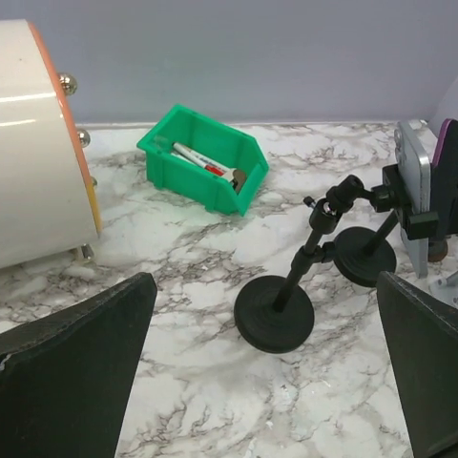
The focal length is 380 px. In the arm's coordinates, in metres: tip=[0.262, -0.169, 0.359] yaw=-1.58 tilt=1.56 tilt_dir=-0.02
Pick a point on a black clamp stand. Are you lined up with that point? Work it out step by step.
Black clamp stand: pixel (274, 309)
Spot straight below the gripper: (193, 442)
Offset right in the image ≈ 0.084 m
Offset up in the image ≈ 0.159 m
Image right, in the arm's axes = (cos(yaw), sin(yaw)) = (cos(-1.58), sin(-1.58)) = (-0.009, -1.000)
Image up, in the arm's axes = (-sin(yaw), cos(yaw)) = (1.000, -0.009)
Move = offset right × image right + offset up × image up = 0.084 × (-0.009, -1.000) + 0.159 × (1.000, -0.009) = (0.158, -0.085) m
Goal = tip + move = (0.262, -0.169) + (0.158, -0.085) = (0.420, -0.254) m
Length of the move = √(0.158² + (-0.085)²) = 0.179 m
Lined up (within 0.02 m)? 0.179 ≥ 0.02, so no
